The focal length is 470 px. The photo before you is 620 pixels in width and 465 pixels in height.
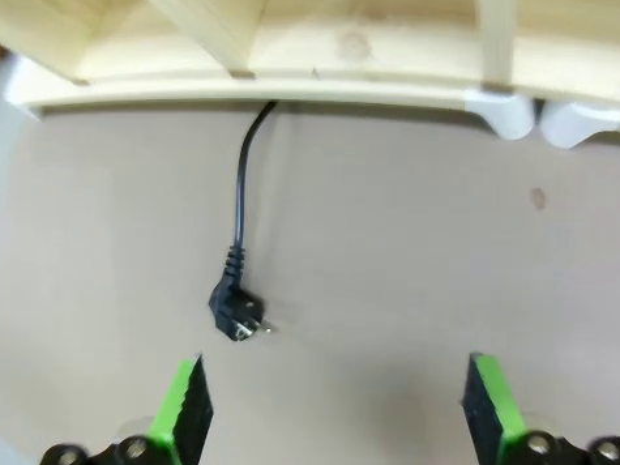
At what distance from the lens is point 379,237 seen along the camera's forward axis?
0.339 meters

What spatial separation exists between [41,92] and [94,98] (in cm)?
9.3

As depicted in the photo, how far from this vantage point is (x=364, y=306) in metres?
0.332

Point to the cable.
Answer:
[240,183]

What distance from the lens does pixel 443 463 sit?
290 millimetres

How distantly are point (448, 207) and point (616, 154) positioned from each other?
134 mm

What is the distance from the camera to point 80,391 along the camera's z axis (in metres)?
0.411

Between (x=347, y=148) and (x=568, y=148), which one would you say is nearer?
(x=568, y=148)

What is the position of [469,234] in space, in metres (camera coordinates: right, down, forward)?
(0.111, 0.001, 0.316)

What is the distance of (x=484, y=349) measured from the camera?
0.975 feet

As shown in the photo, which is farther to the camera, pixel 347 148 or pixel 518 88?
pixel 347 148

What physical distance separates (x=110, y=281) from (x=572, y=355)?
396 mm

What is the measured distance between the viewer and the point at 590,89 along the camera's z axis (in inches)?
9.49

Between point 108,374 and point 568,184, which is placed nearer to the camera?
point 568,184

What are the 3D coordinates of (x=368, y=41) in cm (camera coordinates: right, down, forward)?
(3.9, -12.8, 29.5)

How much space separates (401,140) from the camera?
0.347 m

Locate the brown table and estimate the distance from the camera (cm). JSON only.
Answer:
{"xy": [454, 240], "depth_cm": 31.9}

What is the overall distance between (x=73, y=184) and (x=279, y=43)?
28.9 cm

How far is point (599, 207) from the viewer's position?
28.6cm
